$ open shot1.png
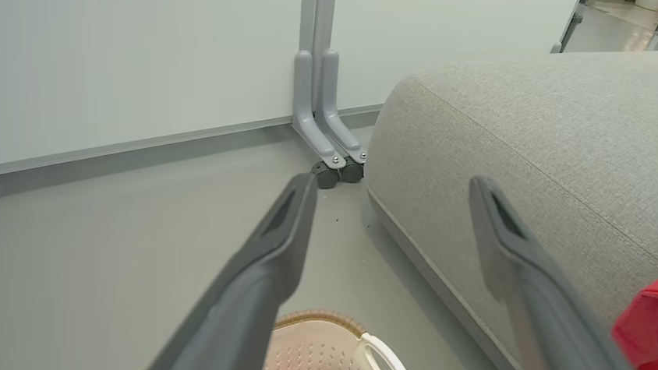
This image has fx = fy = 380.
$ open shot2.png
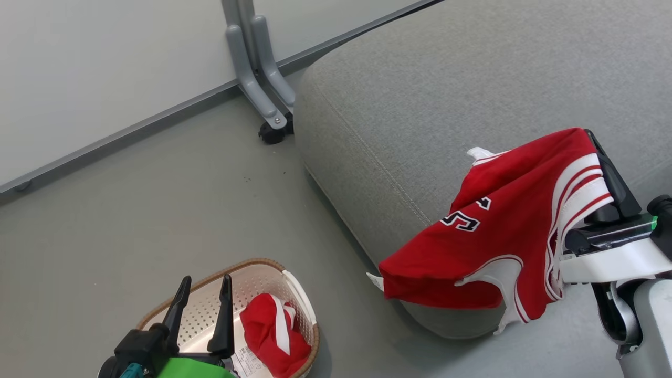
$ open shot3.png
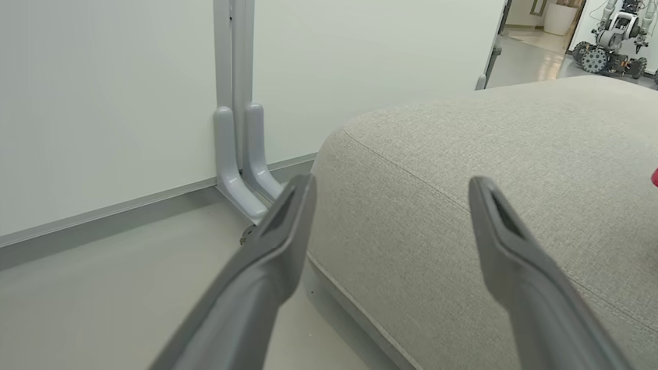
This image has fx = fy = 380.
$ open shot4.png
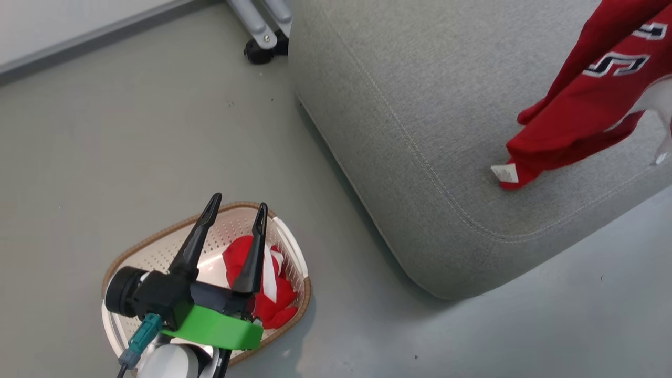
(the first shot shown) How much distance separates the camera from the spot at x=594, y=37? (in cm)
Approx. 270.7 cm
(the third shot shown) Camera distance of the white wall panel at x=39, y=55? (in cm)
Approx. 57.1 cm
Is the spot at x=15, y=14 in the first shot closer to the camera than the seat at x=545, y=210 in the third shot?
No
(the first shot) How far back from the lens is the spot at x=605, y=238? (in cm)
Approx. 33.7 cm
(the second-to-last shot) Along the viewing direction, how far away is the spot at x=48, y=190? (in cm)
Approx. 66.8 cm
